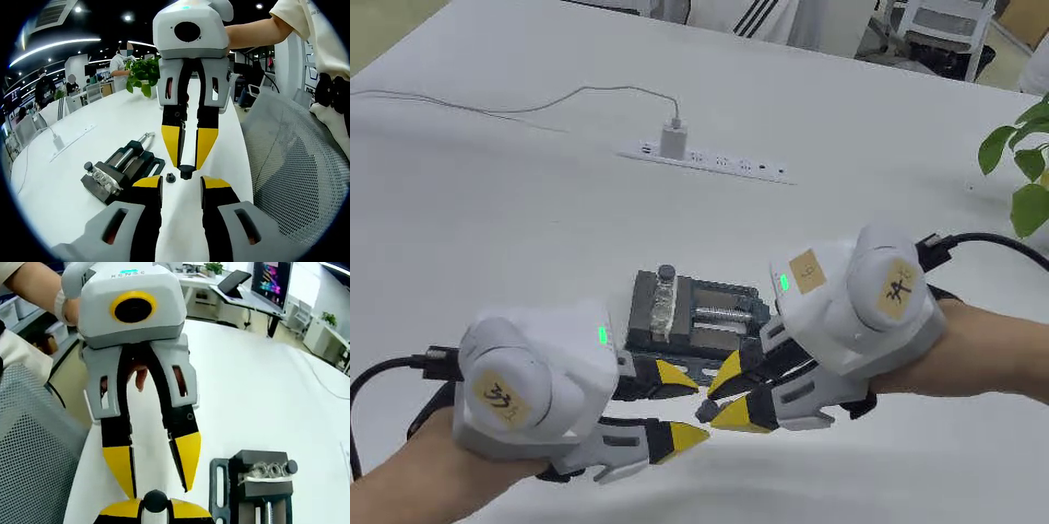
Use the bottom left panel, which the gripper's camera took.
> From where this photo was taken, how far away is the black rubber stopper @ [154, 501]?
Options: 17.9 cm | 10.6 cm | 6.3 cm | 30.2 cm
10.6 cm
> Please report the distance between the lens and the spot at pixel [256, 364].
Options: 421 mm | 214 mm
421 mm
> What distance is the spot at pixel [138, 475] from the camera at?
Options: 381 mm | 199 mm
199 mm
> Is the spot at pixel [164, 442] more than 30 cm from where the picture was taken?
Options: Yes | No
No
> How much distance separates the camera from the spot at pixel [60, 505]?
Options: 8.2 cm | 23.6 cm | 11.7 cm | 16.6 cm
16.6 cm
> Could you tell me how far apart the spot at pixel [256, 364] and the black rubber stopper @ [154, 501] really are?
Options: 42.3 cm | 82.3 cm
42.3 cm
